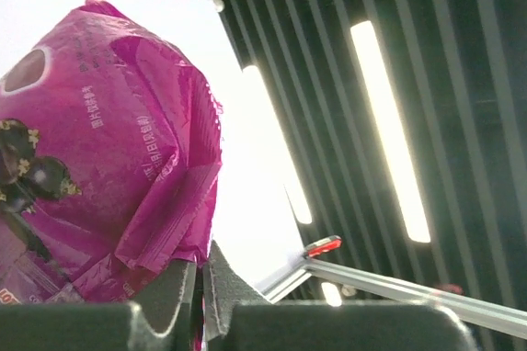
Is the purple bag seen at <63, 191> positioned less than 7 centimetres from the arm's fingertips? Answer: yes
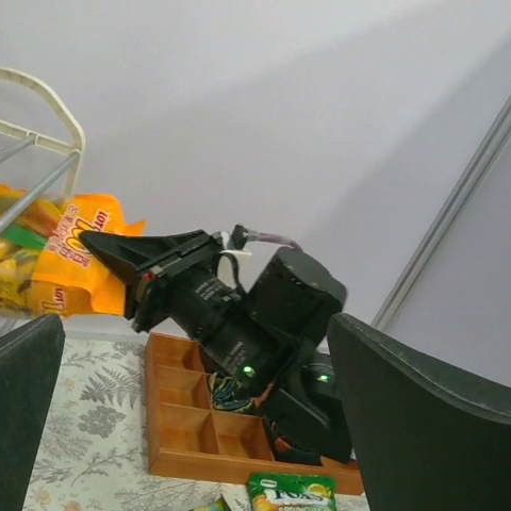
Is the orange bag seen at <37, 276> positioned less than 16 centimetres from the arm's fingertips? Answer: no
